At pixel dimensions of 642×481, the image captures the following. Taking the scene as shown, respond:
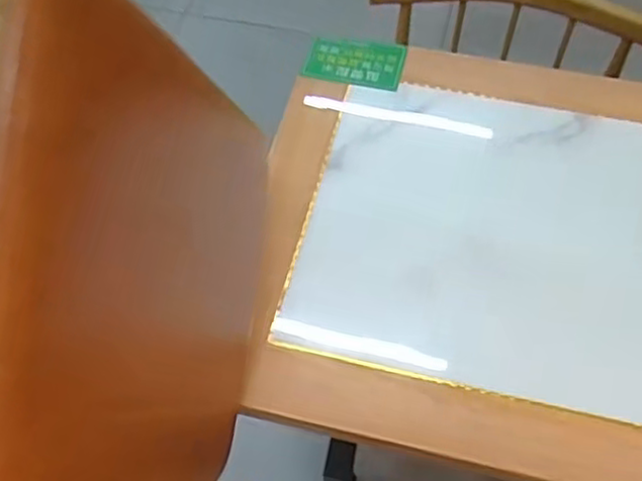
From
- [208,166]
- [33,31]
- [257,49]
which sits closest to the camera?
[33,31]

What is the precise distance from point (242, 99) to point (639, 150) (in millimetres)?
1407

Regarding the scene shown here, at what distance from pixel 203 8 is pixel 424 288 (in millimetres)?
1456

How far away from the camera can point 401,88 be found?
1.014 meters

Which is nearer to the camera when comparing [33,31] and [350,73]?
[33,31]

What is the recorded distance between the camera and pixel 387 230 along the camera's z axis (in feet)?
2.976

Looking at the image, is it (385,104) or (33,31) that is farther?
(385,104)

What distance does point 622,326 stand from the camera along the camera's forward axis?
804mm

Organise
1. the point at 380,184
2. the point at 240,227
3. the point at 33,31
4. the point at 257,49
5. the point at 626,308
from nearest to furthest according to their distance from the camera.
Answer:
the point at 33,31
the point at 240,227
the point at 626,308
the point at 380,184
the point at 257,49

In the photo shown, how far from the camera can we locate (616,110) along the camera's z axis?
1037 mm

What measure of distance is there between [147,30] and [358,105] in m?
0.500

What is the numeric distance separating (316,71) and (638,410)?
609mm

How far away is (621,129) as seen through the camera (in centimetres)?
94.3

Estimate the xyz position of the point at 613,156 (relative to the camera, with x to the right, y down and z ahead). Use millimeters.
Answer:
(368, -106, 904)

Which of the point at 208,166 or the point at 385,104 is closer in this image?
the point at 208,166

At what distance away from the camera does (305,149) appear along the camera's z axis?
966 mm

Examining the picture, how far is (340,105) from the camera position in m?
0.997

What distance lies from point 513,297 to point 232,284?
368 mm

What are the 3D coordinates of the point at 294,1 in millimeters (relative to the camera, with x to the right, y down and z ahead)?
(-76, -693, 2068)

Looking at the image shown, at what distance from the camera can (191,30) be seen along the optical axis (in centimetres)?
205.6

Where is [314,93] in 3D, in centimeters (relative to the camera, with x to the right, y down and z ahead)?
(-0.9, -20.7, 100.7)

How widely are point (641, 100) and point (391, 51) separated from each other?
0.375 m

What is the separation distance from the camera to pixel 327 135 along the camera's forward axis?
97.5cm
